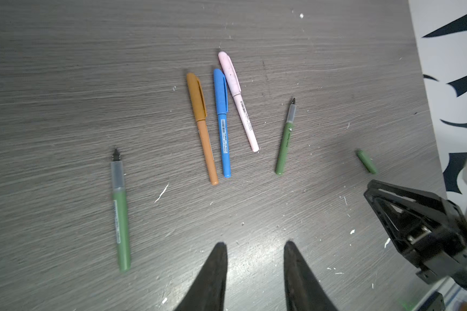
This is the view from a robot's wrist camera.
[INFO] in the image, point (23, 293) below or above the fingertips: Below.
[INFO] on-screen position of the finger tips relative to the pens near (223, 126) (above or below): Below.
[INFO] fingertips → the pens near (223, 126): 172 mm.
